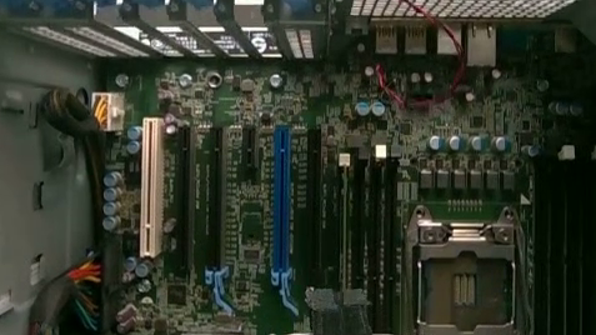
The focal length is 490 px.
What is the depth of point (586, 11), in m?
0.25
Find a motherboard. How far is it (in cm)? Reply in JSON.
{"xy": [270, 183], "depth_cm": 31.7}
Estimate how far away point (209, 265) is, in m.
0.31
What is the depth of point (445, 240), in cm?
30.8
